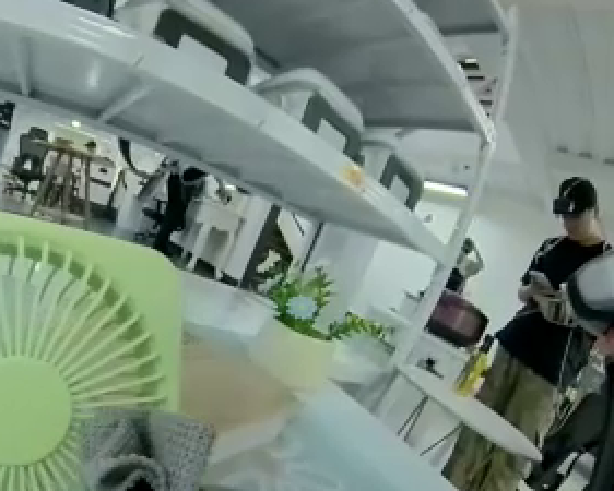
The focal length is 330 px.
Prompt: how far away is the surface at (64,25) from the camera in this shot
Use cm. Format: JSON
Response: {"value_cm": 31.2}

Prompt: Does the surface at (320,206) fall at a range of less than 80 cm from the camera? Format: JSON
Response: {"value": false}

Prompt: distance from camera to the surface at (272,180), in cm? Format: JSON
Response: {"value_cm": 101.1}

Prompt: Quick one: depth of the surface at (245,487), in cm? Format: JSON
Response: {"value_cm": 19.7}

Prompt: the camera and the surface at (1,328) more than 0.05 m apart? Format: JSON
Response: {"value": true}

